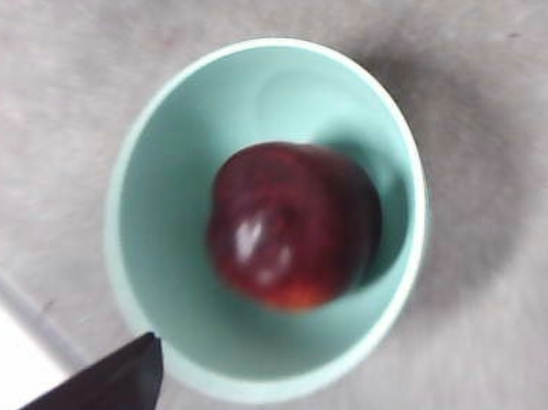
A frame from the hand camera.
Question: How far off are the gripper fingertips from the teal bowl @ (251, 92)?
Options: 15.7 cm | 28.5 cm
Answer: 15.7 cm

